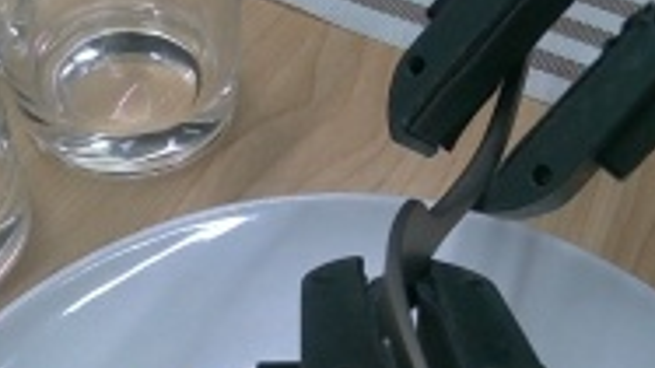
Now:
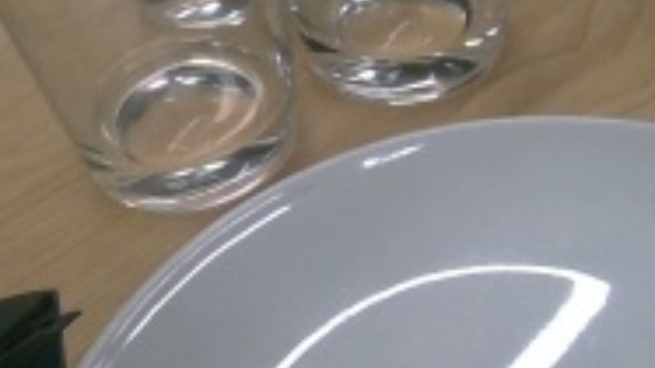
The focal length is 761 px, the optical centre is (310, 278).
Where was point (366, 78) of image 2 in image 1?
[98, 150]
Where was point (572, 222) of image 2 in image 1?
hidden
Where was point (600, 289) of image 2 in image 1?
hidden
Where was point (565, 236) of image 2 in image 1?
hidden
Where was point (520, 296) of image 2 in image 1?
out of view
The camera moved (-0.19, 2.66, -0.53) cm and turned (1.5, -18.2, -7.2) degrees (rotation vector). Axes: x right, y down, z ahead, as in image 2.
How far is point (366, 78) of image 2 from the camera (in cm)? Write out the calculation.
In image 1: (98, 150)
Lens distortion: small
Without the rotation = (98, 150) rotated by (-1.5, 18.2, 7.2) degrees = (360, 165)
Shift in y = 165 - 78 = 87 px
Pixels from centre = 165 - 278 = -113 px
Depth = (focal length * move down - pixels from centre * move ahead) / shift = (761 * 2.66 - (-113) * (-0.53)) / 87 = (2024.26 - 59.89) / 87 = 1964.37 / 87 = 22.6 cm
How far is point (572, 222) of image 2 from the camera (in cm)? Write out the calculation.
In image 1: hidden, so can't triangulate
Depth ≈ 17.4 cm
